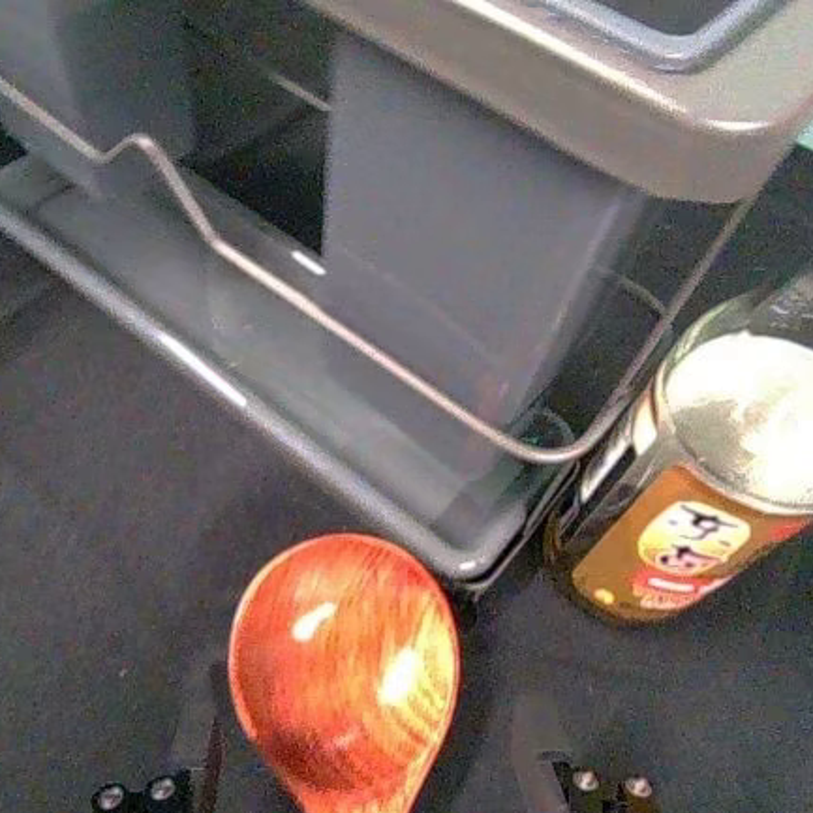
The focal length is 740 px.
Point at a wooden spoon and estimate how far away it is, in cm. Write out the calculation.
Position in the image: (346, 658)
Edges: (231, 705), (457, 705)
Apparent size = 457 - 231 = 226 px
True size ≈ 5.7 cm
Distance = focal length · true size / apparent size = 740 · 5.7 / 226 = 18.7 cm
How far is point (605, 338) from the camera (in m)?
0.276
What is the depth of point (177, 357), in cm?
23.8
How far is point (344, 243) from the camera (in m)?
0.168
